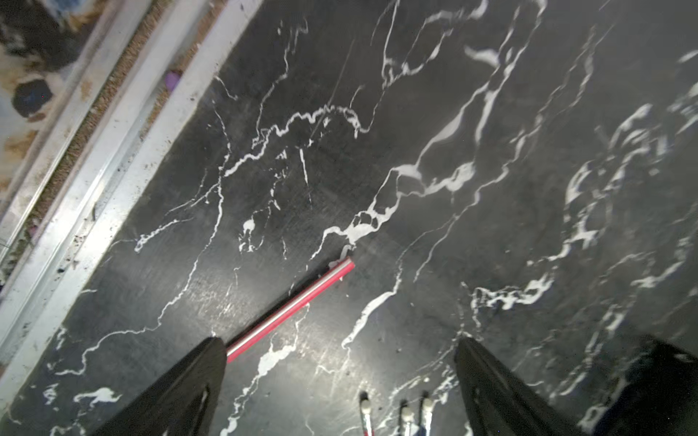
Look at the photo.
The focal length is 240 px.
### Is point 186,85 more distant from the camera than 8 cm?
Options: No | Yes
Yes

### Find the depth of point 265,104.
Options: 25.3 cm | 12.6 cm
12.6 cm

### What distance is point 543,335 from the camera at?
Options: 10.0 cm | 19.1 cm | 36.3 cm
19.1 cm

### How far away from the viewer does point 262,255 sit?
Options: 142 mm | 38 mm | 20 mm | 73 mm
142 mm

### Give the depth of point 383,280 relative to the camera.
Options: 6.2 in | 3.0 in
6.2 in

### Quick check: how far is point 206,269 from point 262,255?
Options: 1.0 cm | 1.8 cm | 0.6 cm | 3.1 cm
3.1 cm

